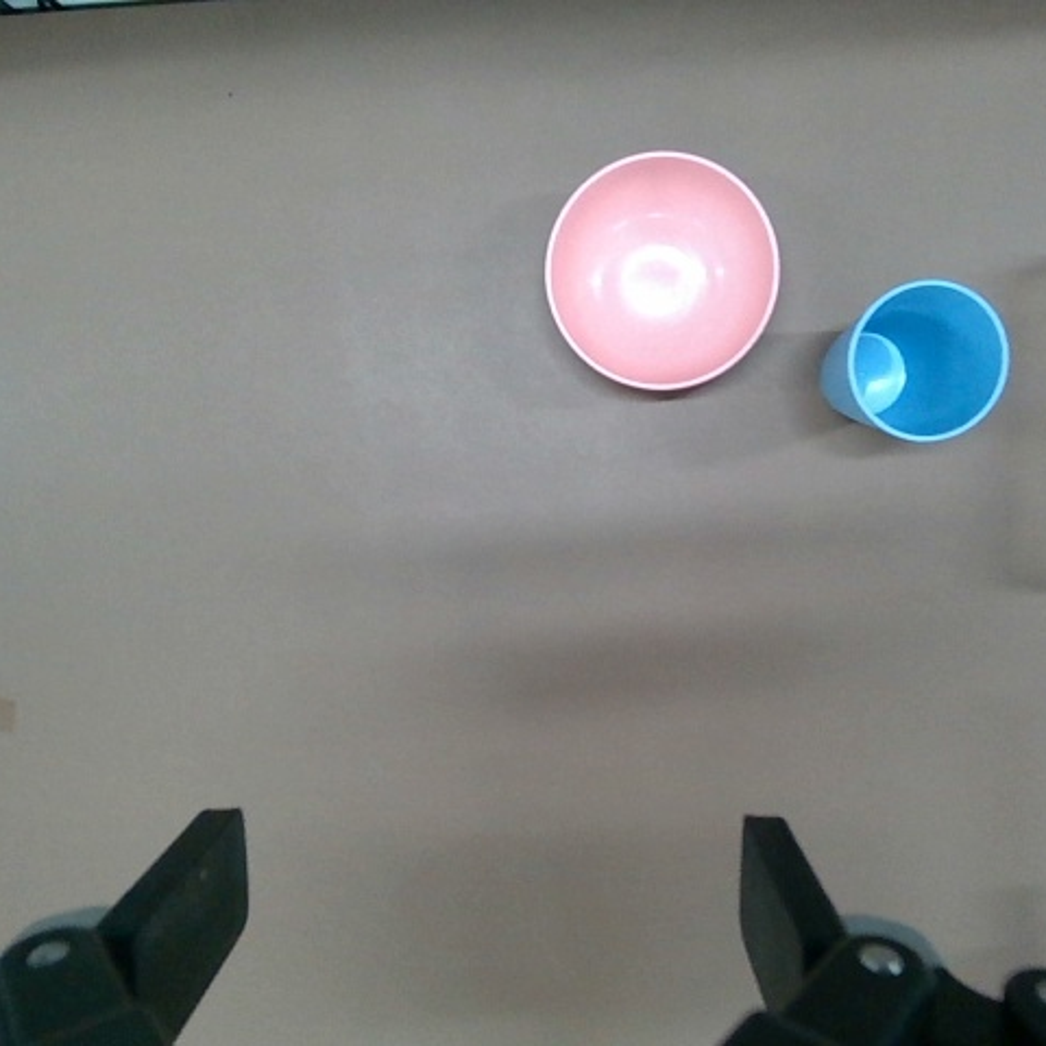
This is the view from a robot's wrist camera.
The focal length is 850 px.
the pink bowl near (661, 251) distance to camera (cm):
52.6
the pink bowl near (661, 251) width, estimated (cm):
13.5
